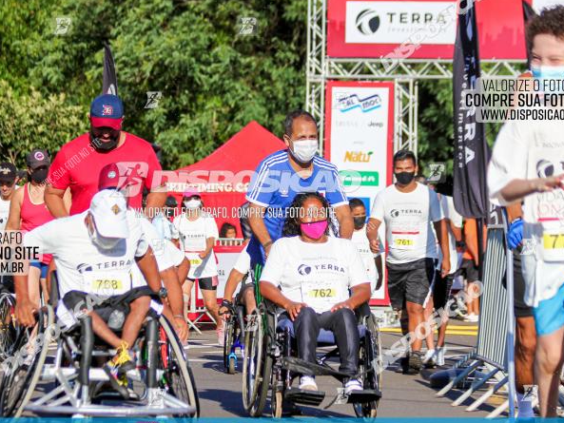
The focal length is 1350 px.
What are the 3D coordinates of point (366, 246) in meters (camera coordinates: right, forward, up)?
(1.07, 17.15, -0.44)

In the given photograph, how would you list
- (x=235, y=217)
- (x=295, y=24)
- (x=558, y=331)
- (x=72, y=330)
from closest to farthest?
1. (x=558, y=331)
2. (x=72, y=330)
3. (x=235, y=217)
4. (x=295, y=24)

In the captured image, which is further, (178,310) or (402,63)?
(402,63)

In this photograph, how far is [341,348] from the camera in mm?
8866

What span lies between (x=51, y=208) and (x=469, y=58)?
3.45 m

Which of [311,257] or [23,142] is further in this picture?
[23,142]

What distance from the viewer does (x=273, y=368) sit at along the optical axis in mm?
8824

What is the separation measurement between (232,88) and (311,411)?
75.7 feet

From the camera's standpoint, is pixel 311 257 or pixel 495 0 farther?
pixel 495 0

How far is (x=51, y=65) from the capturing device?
35.7 m

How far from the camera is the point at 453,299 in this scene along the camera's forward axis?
68.0 ft

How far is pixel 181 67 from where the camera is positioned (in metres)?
32.2

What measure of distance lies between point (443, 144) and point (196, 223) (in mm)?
17011

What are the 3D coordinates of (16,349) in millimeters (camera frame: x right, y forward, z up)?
(-1678, 8523, -872)

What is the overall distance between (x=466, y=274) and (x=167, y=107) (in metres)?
13.2

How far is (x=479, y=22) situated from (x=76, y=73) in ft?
48.3

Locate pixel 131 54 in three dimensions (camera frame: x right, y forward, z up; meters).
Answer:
(-3.59, 32.16, 3.74)

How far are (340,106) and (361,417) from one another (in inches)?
579

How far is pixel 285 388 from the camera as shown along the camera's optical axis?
886 centimetres

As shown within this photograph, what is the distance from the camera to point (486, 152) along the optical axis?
35.0 ft

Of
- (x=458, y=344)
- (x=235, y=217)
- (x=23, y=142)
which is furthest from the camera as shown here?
(x=23, y=142)

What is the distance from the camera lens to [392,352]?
48.3 feet

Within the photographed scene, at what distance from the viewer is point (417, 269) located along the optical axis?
525 inches
